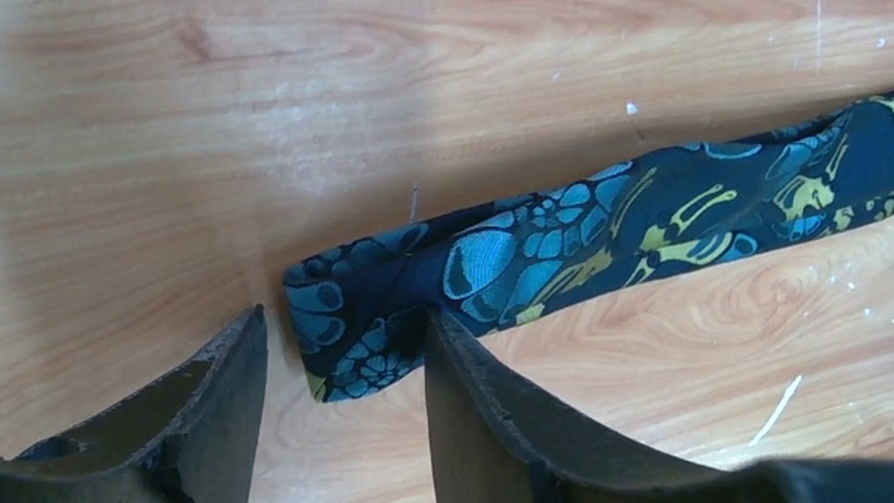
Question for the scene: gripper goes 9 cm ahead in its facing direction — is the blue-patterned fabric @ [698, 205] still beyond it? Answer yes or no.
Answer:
no
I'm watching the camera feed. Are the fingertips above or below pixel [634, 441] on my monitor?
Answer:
above
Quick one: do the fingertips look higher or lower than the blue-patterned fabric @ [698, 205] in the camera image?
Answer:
lower
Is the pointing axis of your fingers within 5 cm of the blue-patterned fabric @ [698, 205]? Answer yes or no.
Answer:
no
